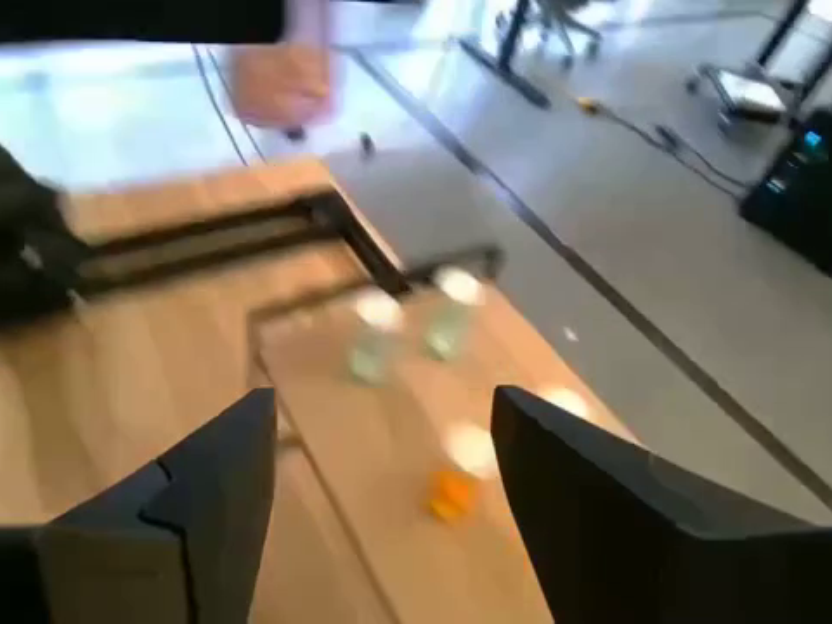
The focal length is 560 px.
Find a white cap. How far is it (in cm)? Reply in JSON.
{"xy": [377, 305], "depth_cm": 33.4}
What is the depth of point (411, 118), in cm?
272.8
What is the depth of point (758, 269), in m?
2.195
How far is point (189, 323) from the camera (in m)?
0.579
